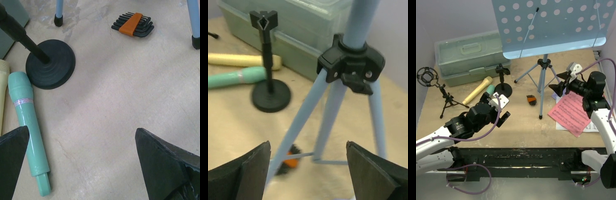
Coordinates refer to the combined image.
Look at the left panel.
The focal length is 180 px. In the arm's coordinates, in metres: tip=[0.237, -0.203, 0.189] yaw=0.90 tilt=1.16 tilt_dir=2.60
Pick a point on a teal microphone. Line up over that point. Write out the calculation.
Teal microphone: pixel (26, 112)
Going straight down, the gripper lands at: (114, 144)
Error right in the picture ≈ -0.156 m
Error up in the picture ≈ 0.056 m
Picture right, in the arm's axes = (cos(yaw), sin(yaw)) = (cos(0.90), sin(0.90)) = (0.622, 0.783)
Picture up, in the arm's axes = (-sin(yaw), cos(yaw)) = (-0.783, 0.622)
Move = error right × picture right + error up × picture up = -0.156 × (0.622, 0.783) + 0.056 × (-0.783, 0.622) = (-0.141, -0.087) m
Target = tip + move = (0.237, -0.203) + (-0.141, -0.087) = (0.096, -0.290) m
Length of the move = √((-0.141)² + (-0.087)²) = 0.166 m
Lined up to begin with (within 0.02 m)? 0.166 ≥ 0.02, so no
